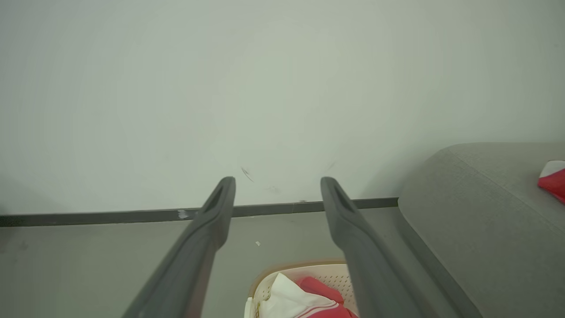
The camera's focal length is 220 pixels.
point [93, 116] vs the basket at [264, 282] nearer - the basket at [264, 282]
